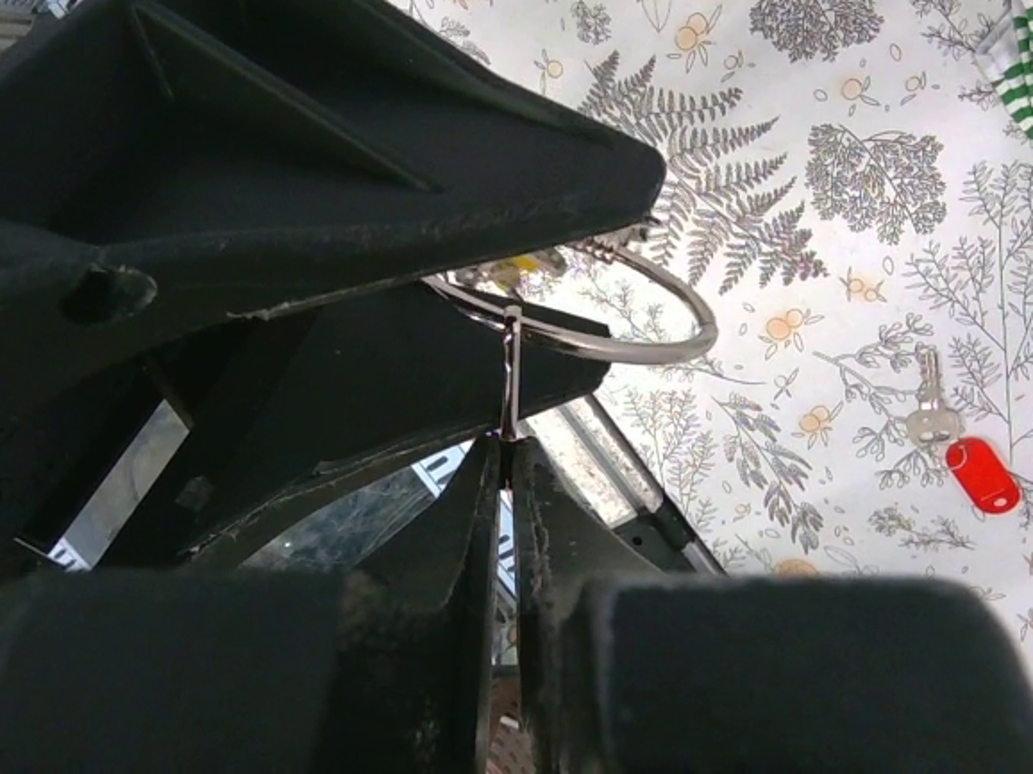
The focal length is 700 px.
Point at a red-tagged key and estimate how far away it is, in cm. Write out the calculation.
Pixel: (992, 488)
Opposite edges: (964, 489), (1000, 463)
Span in the image = sqrt((1000 - 964)**2 + (489 - 463)**2) = 44 px
Actual span ~ 2.2 cm
Depth = focal length * actual span / span in the image = 700 * 2.2 / 44 = 35.0 cm
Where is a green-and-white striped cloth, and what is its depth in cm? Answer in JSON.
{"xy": [1028, 58], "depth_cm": 29.5}
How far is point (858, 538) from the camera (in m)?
0.402
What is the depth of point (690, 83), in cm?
34.5
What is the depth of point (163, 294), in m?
0.083
